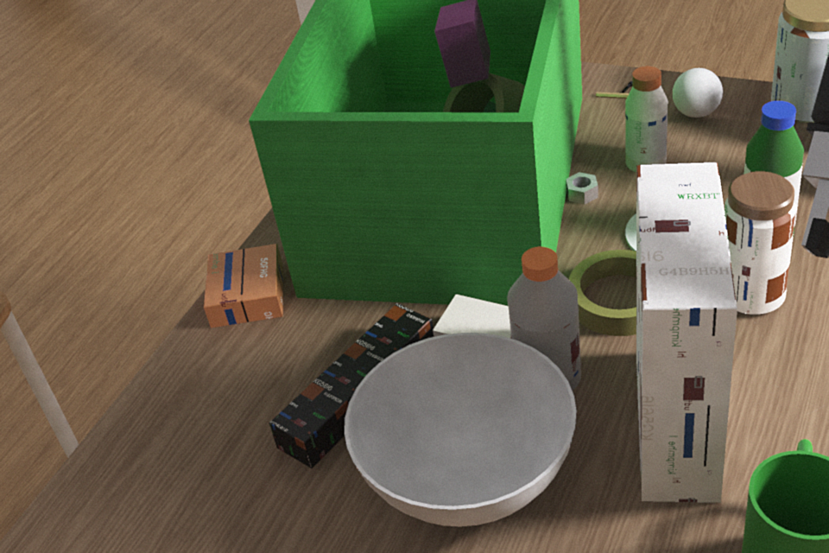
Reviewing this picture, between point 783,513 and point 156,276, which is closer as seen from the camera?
point 783,513

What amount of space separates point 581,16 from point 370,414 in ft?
7.870

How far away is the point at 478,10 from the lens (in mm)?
1228

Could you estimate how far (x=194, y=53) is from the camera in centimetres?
326.4

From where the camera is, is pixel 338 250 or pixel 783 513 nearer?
pixel 783 513

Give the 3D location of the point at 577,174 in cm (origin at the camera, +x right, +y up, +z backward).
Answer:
(18.0, 11.3, -121.3)

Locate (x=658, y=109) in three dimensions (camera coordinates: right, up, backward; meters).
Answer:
(0.261, 0.178, -1.174)

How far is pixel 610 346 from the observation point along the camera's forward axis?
40.71 inches

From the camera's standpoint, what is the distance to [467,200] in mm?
1011

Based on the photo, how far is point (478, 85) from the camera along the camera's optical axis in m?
1.224

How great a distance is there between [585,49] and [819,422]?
7.167 ft

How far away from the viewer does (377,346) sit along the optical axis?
1023 millimetres

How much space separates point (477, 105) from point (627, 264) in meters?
0.282

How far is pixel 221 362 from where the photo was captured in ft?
3.565

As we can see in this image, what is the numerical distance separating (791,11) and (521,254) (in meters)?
0.433

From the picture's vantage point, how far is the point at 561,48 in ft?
3.691

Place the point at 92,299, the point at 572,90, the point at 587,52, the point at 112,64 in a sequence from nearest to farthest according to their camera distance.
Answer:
the point at 572,90 → the point at 92,299 → the point at 587,52 → the point at 112,64
